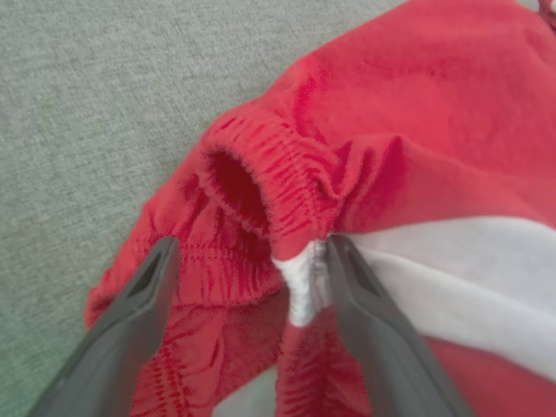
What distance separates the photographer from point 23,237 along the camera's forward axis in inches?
3.35

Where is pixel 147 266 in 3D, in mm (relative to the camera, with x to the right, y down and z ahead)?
(-31, 14, 84)

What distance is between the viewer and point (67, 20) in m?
0.113

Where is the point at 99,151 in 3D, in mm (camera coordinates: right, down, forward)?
(-51, -16, 102)

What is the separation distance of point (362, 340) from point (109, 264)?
0.065m

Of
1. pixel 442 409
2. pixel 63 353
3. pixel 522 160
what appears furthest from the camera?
pixel 522 160

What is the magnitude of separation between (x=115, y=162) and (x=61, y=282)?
0.037 meters

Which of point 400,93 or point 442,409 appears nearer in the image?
point 442,409

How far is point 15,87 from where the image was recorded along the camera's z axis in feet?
0.320

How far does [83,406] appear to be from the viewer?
5.6cm

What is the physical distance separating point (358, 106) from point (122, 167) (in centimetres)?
7.6

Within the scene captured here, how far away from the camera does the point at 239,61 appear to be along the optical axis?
0.139 metres

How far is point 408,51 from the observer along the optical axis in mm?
125

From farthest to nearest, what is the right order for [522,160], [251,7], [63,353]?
1. [251,7]
2. [522,160]
3. [63,353]

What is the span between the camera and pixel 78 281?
88mm

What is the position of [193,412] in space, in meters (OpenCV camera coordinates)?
(-0.021, 0.051, 0.087)

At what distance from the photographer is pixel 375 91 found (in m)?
0.123

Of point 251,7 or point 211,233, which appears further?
point 251,7

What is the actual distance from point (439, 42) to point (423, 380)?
10.6 centimetres

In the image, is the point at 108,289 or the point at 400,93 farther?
the point at 400,93

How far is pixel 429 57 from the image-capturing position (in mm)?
124

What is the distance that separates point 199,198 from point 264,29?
8.6 cm

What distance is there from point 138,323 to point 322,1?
0.166 m
